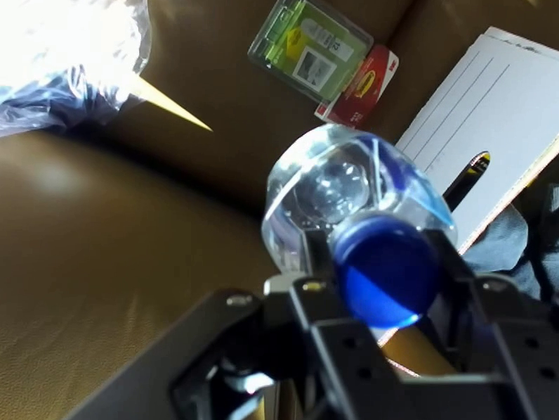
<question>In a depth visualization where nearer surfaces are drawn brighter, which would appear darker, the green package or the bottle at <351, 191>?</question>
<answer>The green package</answer>
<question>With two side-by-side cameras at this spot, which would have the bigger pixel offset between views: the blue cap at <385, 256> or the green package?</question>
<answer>The blue cap</answer>
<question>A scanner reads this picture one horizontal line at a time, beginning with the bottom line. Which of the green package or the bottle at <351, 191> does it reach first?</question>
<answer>The bottle</answer>
